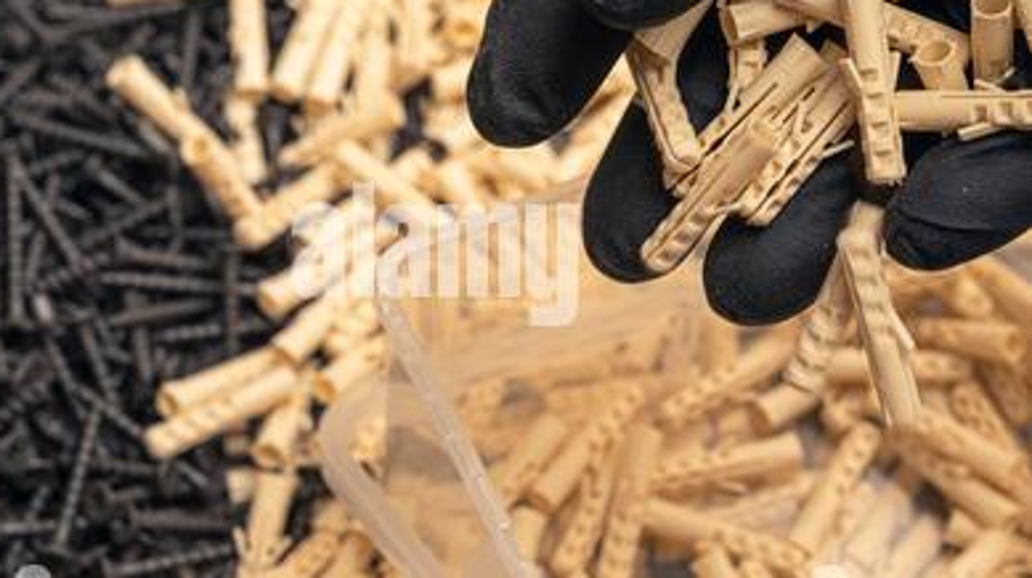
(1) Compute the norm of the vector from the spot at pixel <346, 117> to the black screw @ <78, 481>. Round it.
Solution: 13 centimetres
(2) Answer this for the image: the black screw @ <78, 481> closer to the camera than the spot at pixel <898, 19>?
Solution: no
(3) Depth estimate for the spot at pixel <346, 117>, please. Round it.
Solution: 69 centimetres
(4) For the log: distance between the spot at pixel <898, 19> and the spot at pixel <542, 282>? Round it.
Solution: 14 centimetres
